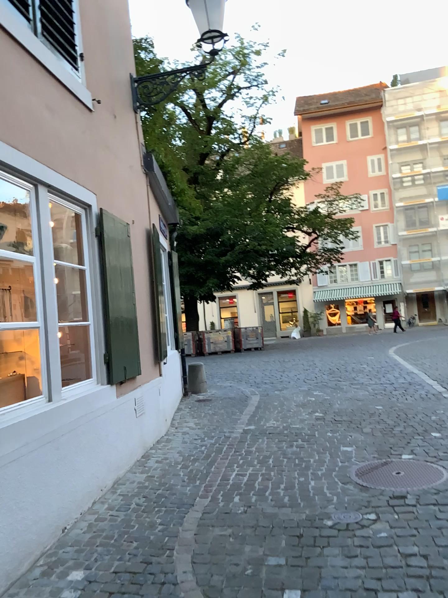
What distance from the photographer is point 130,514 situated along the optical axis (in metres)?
3.35

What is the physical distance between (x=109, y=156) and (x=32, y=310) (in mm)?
1978

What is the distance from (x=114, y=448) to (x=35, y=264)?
1.72 metres

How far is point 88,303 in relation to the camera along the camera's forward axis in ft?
13.1

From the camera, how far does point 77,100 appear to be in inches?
157

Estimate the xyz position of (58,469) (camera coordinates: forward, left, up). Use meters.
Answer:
(3.12, 1.03, -1.11)

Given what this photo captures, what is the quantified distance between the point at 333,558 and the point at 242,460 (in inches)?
69.9

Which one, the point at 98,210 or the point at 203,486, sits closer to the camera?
the point at 203,486

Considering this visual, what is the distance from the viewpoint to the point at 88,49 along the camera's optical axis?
440cm

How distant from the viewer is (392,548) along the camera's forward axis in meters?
2.66

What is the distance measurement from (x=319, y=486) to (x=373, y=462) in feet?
1.99

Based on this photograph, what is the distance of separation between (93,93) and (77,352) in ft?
7.52

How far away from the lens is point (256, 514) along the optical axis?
3250 millimetres

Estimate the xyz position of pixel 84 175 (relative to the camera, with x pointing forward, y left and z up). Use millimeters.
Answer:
(4023, 1127, 950)

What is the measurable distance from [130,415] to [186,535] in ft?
5.46

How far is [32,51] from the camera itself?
3.29 m

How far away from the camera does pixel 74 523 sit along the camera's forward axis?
3217mm

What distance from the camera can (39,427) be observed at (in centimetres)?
294

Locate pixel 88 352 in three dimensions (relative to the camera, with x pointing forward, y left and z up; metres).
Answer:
(3.92, 1.06, -0.48)
